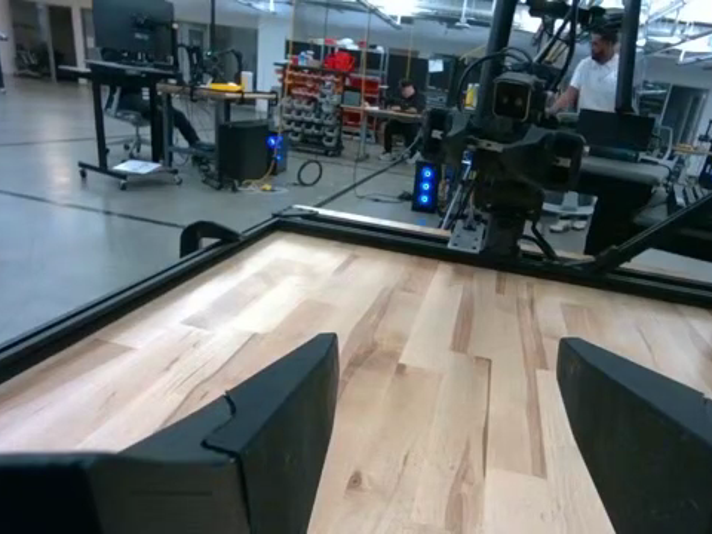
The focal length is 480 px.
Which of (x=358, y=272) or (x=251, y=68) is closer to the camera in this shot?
(x=358, y=272)

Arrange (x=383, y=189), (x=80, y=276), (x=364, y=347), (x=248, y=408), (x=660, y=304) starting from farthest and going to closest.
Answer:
(x=383, y=189)
(x=80, y=276)
(x=660, y=304)
(x=364, y=347)
(x=248, y=408)

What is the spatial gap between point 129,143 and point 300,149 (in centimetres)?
127.5

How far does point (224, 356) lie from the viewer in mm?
424

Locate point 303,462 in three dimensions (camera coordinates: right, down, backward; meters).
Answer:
(-0.009, 0.034, -0.084)

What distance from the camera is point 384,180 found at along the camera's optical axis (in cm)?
358.6

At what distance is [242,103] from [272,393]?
12.309 feet

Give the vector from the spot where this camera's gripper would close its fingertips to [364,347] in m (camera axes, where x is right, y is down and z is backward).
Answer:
(-0.013, 0.055, -0.341)

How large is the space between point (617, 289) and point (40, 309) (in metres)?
1.96

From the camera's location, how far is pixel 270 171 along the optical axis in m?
3.62

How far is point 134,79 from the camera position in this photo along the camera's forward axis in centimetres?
342.2

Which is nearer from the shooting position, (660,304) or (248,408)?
(248,408)

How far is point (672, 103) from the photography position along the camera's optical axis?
11.174ft

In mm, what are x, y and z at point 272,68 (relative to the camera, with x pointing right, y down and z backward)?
(-704, -1698, -4217)

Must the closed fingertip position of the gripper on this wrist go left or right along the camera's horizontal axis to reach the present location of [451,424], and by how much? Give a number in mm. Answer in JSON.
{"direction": "right", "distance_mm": 53}

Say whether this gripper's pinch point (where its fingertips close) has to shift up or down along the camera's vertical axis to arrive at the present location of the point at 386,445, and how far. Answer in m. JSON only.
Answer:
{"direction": "down", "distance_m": 0.107}

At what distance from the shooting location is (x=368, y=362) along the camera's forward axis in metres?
0.43

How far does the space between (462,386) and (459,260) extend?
0.32m

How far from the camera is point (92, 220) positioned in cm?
258.7

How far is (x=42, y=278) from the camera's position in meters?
2.08

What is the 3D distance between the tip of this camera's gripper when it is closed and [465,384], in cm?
32.3

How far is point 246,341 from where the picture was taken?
447 millimetres

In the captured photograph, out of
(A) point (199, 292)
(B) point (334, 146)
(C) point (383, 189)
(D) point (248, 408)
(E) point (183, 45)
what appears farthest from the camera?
(B) point (334, 146)

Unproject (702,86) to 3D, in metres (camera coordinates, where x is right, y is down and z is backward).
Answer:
(2.579, -1.347, -3.307)

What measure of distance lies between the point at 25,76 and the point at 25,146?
2248mm

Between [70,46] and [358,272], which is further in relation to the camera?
[70,46]

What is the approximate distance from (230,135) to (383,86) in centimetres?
144.9
